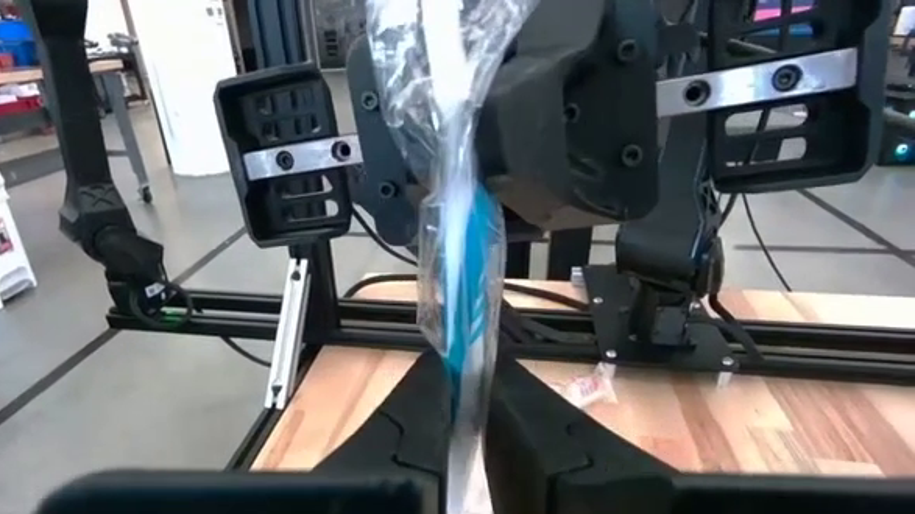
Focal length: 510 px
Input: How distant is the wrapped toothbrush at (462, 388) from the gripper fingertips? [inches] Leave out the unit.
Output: 0.7
